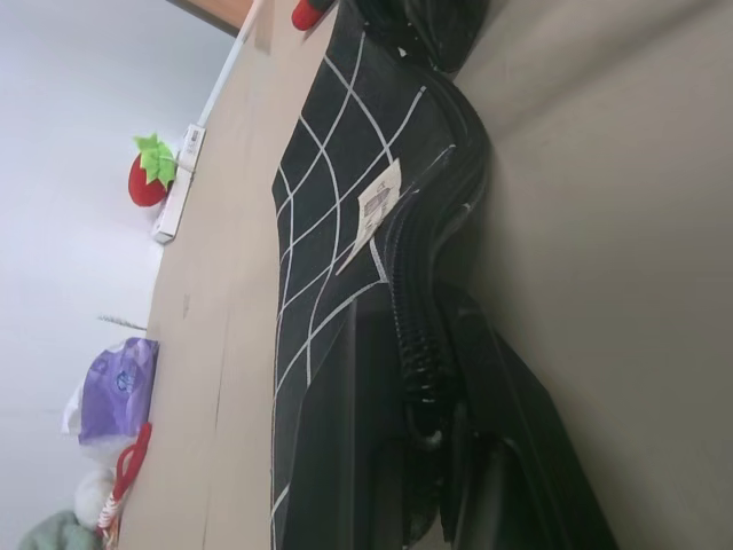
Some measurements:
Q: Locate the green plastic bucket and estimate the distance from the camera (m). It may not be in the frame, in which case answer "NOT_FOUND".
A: NOT_FOUND
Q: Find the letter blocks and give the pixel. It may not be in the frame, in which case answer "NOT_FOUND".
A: NOT_FOUND
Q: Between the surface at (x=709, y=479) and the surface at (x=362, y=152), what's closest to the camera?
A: the surface at (x=709, y=479)
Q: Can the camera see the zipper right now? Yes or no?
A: yes
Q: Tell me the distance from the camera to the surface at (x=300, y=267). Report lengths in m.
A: ~0.193 metres
